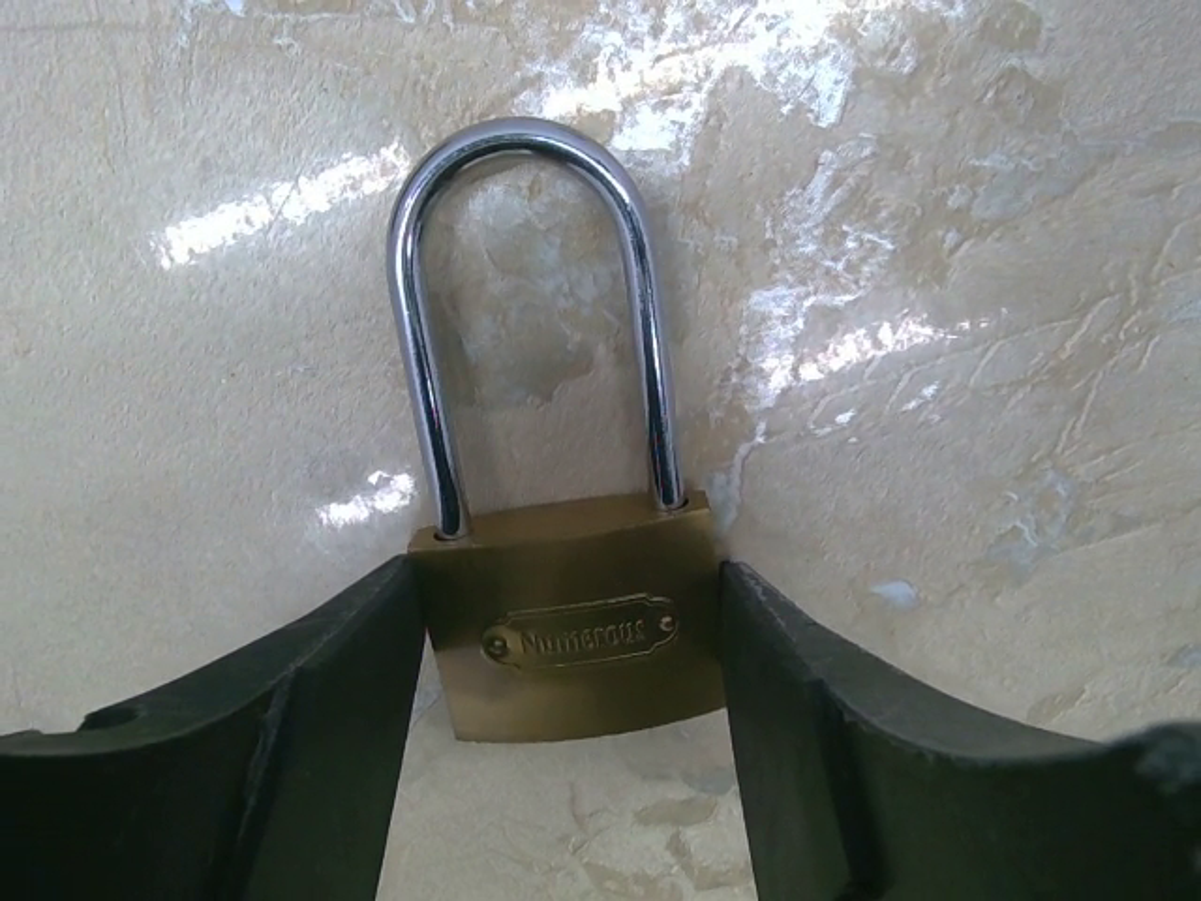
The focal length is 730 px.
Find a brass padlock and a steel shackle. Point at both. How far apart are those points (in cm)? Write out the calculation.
Brass padlock: at (573, 610), depth ≈ 13.6 cm
Steel shackle: at (501, 136), depth ≈ 12.0 cm
Difference across the image ≈ 8.2 cm
Depth difference = 13.6 - 12.0 = 1.6 cm
Straight-line distance = √(difference across the image² + depth difference²) = √(8.2² + 1.6²) = 8.4 cm
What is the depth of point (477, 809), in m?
0.17
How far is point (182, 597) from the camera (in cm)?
15.3
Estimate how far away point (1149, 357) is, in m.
0.14
